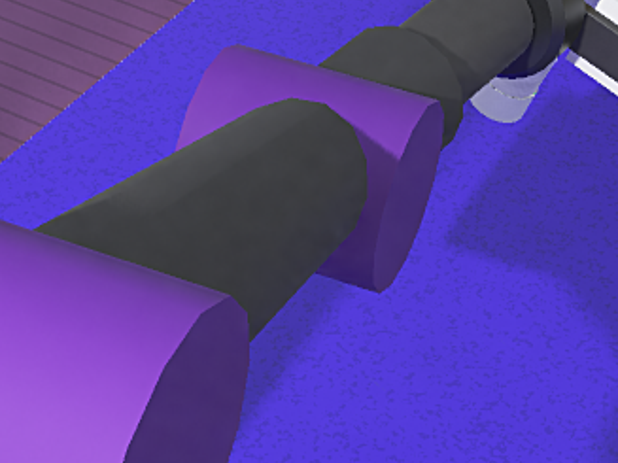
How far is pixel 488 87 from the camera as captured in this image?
1024mm

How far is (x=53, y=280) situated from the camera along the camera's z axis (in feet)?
1.295

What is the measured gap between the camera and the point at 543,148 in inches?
47.88

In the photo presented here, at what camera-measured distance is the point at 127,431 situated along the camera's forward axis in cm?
37.3

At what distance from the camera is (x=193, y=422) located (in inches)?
16.10

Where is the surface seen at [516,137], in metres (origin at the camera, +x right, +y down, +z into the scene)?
(0.122, -0.056, 1.223)

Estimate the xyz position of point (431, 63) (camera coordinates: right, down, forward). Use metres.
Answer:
(0.048, -0.066, 0.810)

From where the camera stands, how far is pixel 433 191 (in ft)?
3.855

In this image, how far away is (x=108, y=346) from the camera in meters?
0.382

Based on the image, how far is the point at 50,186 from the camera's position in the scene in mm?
1151

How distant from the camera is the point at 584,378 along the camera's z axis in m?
1.063
